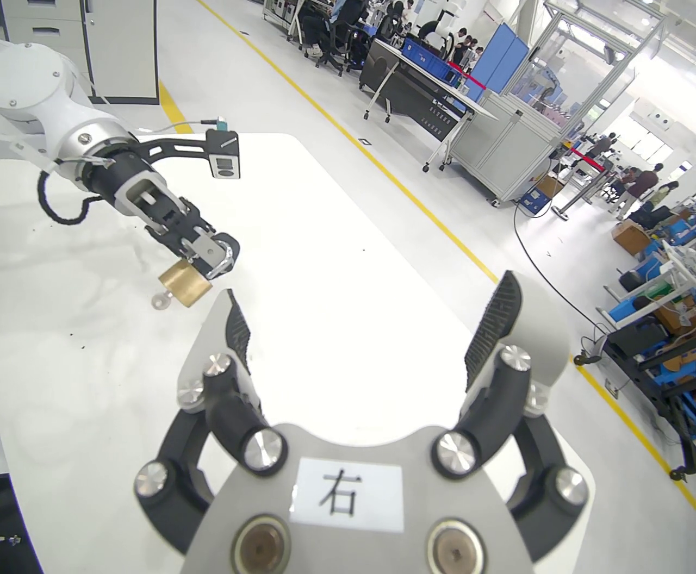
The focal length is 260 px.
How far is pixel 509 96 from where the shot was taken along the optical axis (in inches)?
100.77

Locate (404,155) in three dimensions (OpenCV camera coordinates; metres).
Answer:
(0.570, -1.262, 2.824)

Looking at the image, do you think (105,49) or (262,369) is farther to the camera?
(105,49)

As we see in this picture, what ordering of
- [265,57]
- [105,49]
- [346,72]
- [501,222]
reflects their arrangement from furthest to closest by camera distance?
[346,72]
[265,57]
[501,222]
[105,49]

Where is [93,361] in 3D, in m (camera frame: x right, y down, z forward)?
(-0.288, 0.101, 0.260)

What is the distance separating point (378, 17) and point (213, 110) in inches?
138.86

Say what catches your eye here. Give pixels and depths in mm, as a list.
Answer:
- key (160, 299): 325 mm
- gold lock (184, 281): 262 mm

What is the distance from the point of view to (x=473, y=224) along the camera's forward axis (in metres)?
2.422

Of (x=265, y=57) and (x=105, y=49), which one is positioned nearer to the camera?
(x=105, y=49)

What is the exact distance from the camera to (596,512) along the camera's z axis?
105.6cm

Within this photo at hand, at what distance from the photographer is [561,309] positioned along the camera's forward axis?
6.781 ft

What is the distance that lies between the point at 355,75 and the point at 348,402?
5031 millimetres

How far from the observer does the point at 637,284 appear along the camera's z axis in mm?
2772

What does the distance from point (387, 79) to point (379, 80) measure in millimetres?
565

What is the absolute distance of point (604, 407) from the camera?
1.521 m

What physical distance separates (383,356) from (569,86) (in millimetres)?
3430

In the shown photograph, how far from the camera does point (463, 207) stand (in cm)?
254.0

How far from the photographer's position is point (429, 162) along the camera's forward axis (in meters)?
2.775
